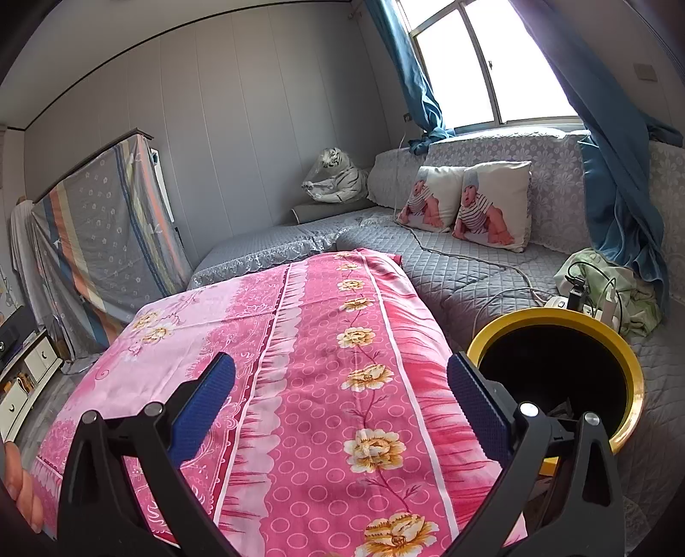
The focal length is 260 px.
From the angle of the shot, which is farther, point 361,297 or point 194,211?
point 194,211

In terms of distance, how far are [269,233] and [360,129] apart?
140.0 centimetres

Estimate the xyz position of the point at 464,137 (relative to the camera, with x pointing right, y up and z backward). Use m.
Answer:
(0.716, 0.825, -1.259)

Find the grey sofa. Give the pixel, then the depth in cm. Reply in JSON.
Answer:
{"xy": [471, 262], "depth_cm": 80.9}

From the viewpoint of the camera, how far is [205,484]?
162mm

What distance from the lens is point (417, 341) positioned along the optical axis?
1.073ft

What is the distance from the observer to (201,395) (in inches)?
3.00

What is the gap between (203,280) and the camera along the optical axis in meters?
1.416

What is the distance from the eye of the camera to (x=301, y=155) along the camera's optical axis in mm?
2271

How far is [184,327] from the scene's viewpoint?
481mm

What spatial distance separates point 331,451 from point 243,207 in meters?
2.405

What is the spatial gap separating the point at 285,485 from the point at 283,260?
141.7 cm

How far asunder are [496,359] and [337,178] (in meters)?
2.134

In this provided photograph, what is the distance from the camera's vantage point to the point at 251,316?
46.5 cm

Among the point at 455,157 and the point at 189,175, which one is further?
the point at 189,175

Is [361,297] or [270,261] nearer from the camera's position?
[361,297]

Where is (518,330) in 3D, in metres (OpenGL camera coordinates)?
(0.267, -0.079, -0.329)

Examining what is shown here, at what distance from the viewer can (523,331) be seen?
1.078 ft

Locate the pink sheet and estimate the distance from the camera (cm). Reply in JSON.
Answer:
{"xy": [300, 364], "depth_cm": 31.8}
